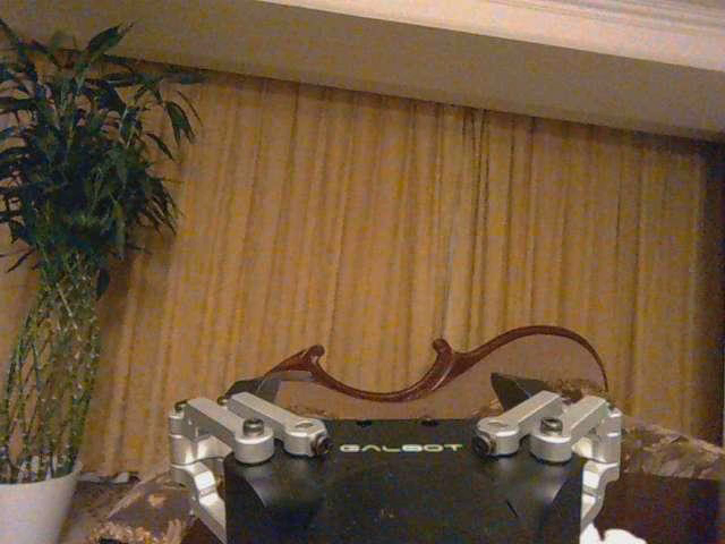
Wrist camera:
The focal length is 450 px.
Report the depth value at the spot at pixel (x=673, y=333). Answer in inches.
Estimated at 105 inches.

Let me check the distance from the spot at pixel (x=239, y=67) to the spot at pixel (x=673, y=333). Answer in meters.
2.96 meters

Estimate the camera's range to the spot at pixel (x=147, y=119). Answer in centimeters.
I'd estimate 244 centimeters.

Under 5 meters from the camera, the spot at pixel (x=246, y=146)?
yes

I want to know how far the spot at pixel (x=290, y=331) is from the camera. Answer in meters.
It's about 2.46 meters away.

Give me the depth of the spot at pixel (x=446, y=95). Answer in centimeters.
247 centimeters.

